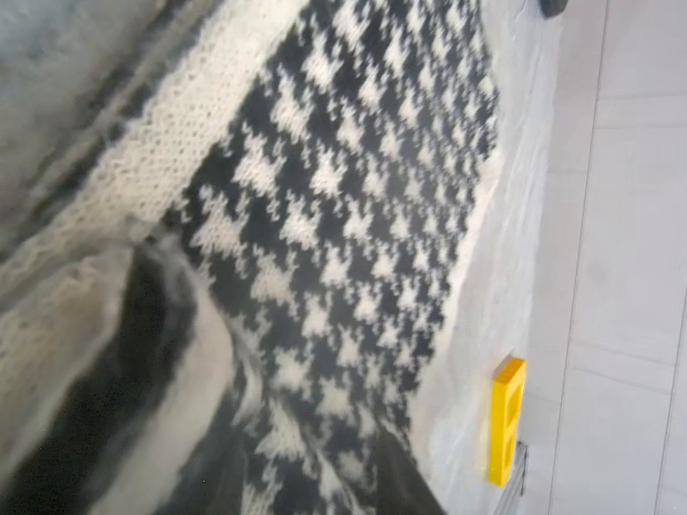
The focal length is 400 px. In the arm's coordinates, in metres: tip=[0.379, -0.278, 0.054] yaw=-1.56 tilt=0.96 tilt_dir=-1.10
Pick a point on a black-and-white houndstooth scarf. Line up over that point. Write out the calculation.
Black-and-white houndstooth scarf: pixel (305, 151)
Where the gripper would land: (314, 440)
Error right in the image ≈ 0.043 m (measured parallel to the ground, though from here the point appears left of the landing spot)
Error up in the image ≈ 0.066 m
Image right, in the arm's axes = (cos(yaw), sin(yaw)) = (cos(-1.56), sin(-1.56)) = (0.011, -1.000)
Image up, in the arm's axes = (-sin(yaw), cos(yaw)) = (1.000, 0.011)
Move = error right × image right + error up × image up = 0.043 × (0.011, -1.000) + 0.066 × (1.000, 0.011) = (0.066, -0.042) m
New position = tip + move = (0.379, -0.278) + (0.066, -0.042) = (0.445, -0.320) m
Distance to move = √(0.066² + (-0.042)²) = 0.078 m
Lined up before moving (within 0.02 m)? 0.078 ≥ 0.02, so no
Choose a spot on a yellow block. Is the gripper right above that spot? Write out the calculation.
Yellow block: pixel (510, 377)
Where the gripper would land: (314, 440)
Error right in the image ≈ 0.359 m
Error up in the image ≈ -0.138 m (measured parallel to the ground, though from here the point appears above the landing spot)
Image right, in the arm's axes = (cos(yaw), sin(yaw)) = (cos(-1.56), sin(-1.56)) = (0.011, -1.000)
Image up, in the arm's axes = (-sin(yaw), cos(yaw)) = (1.000, 0.011)
Move = error right × image right + error up × image up = 0.359 × (0.011, -1.000) + (-0.138) × (1.000, 0.011) = (-0.134, -0.361) m
New position = tip + move = (0.379, -0.278) + (-0.134, -0.361) = (0.245, -0.639) m
Distance to move = √((-0.134)² + (-0.361)²) = 0.385 m
Lined up (within 0.02 m)? 0.385 ≥ 0.02, so no
